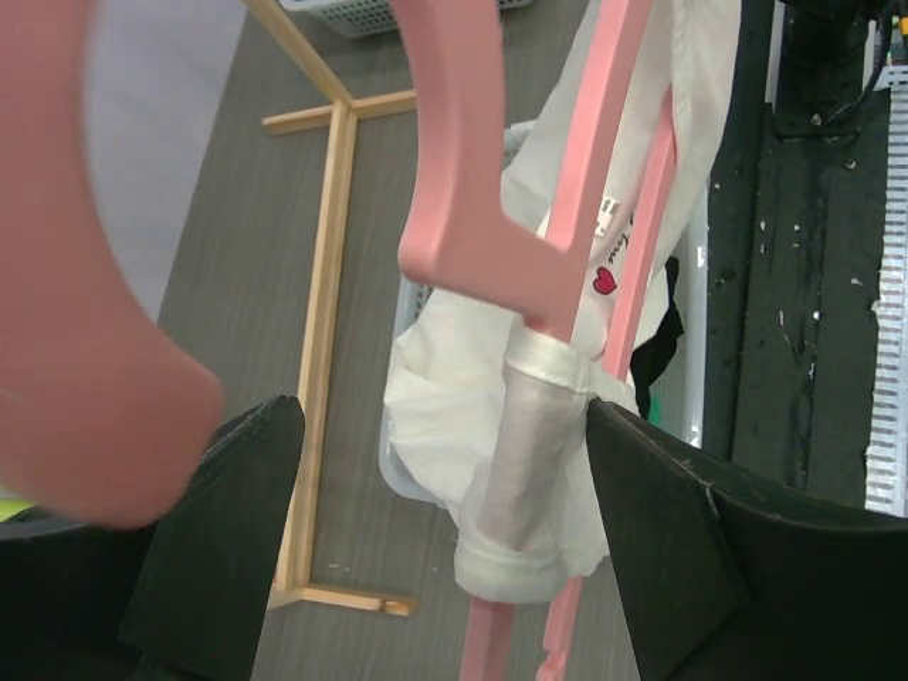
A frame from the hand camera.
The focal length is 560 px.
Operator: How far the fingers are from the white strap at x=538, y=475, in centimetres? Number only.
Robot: 3.2
